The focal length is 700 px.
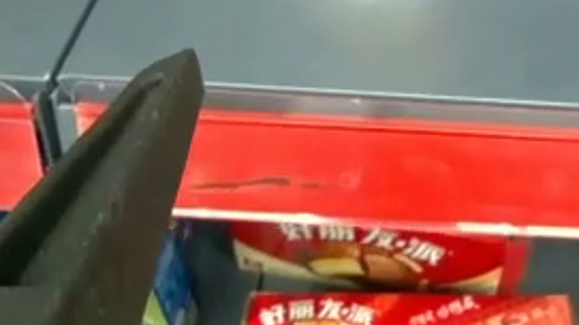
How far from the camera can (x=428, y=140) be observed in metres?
0.232

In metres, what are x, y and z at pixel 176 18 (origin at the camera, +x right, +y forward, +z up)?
(-0.041, 0.271, 0.055)

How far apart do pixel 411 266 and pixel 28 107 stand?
14.98 inches

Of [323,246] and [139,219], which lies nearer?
[139,219]

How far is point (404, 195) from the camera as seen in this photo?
0.799 feet

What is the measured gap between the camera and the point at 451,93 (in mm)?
237

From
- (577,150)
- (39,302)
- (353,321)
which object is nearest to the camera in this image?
(39,302)

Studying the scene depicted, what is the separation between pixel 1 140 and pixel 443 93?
0.151m

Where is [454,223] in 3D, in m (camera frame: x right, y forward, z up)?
(0.059, 0.246, -0.022)

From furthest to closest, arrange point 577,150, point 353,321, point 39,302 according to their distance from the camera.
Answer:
point 353,321, point 577,150, point 39,302

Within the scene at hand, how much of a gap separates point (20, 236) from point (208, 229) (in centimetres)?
56.2

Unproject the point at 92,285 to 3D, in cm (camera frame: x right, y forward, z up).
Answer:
(-2.2, 8.8, -1.4)

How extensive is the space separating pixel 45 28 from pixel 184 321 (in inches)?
14.31

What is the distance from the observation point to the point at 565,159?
22.6cm

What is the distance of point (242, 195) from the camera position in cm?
25.3

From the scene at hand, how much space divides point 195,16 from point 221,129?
0.175 ft

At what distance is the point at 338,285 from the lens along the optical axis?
2.008 feet

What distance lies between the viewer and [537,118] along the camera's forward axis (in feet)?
0.757

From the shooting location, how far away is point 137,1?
27.9 centimetres

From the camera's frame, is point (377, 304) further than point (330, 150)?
Yes

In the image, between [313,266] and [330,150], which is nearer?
[330,150]

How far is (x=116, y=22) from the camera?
0.896 feet
